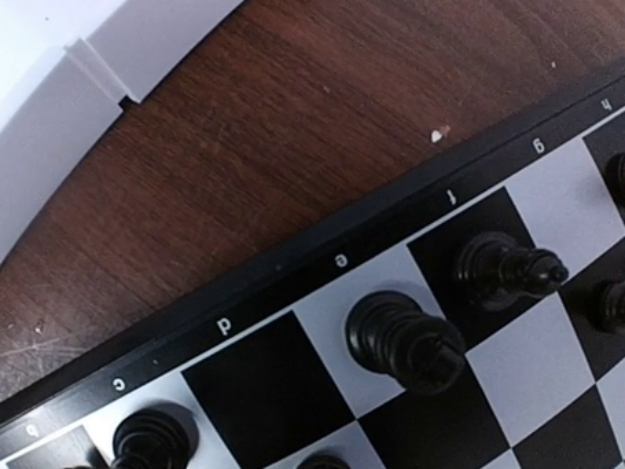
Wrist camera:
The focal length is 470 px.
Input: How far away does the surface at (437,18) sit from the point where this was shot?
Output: approximately 0.136 metres
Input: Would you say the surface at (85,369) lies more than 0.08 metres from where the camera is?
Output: yes
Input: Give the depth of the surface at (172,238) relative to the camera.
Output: approximately 0.125 metres
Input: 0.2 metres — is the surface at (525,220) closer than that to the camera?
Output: yes
